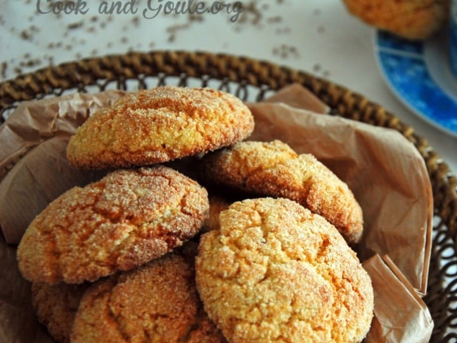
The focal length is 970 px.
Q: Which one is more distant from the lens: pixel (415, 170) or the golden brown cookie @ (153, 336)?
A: Pixel (415, 170) lies farther out.
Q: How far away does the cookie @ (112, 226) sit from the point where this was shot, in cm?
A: That's 34.0 cm.
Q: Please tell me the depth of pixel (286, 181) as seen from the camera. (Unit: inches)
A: The depth is 14.7 in.
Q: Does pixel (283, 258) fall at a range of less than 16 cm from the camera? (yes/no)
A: no
